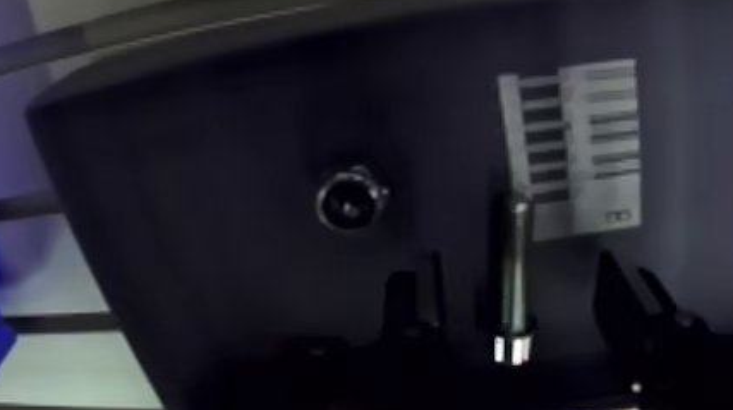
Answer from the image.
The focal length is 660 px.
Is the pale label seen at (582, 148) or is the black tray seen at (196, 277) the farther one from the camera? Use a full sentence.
As for the pale label seen at (582, 148) and the black tray seen at (196, 277), the farther away is the black tray.
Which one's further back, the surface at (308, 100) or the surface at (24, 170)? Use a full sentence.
Of the surface at (308, 100) and the surface at (24, 170), the more remote from the camera is the surface at (24, 170).
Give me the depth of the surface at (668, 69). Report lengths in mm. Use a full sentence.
The range from the camera to the surface at (668, 69) is 154 mm.
